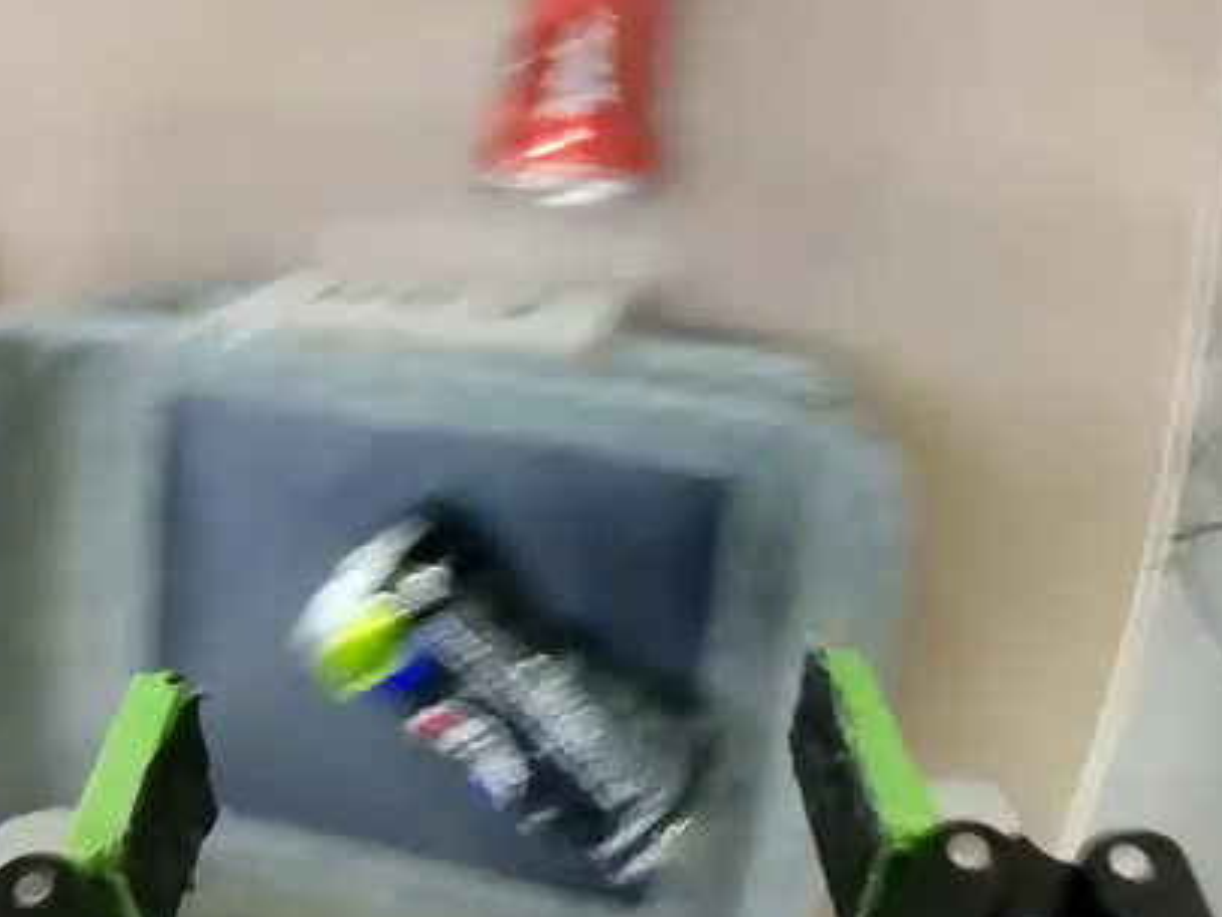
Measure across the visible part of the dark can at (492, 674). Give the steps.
True size ≈ 13.1 cm
Edges: (339, 566), (689, 813)
Apparent size = √((689 − 339)² + (813 − 566)²) = 428 px
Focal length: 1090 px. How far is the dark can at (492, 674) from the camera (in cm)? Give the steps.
Distance = focal length × true size / apparent size = 1090 × 13.1 / 428 = 33.4 cm
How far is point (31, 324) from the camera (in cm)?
30.0
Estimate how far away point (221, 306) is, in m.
0.325
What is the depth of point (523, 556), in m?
0.354
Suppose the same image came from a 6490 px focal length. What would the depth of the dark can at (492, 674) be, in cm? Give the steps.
Distance = focal length × true size / apparent size = 6490 × 13.1 / 428 = 198.6 cm
